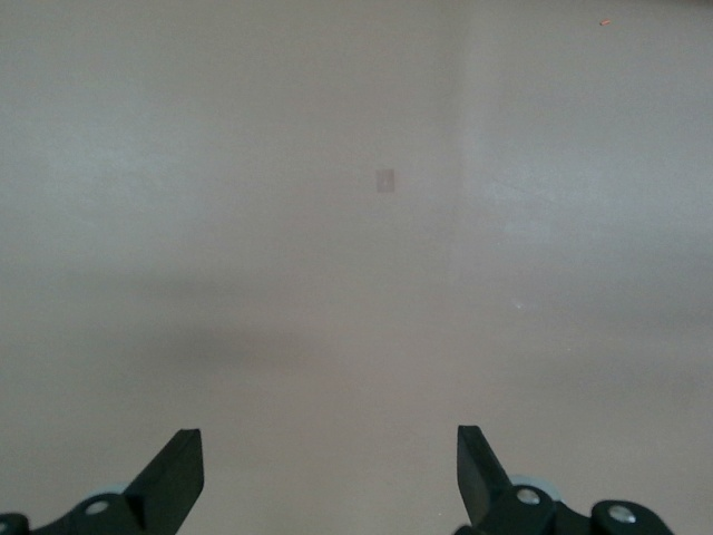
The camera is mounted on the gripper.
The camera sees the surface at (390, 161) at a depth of 21.9 in.
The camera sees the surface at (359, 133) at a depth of 21.7 in.
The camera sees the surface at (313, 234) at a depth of 22.3 in.
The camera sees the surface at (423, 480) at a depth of 24.1 in.
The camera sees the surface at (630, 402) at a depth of 23.5 in.
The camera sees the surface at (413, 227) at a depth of 22.3 in.
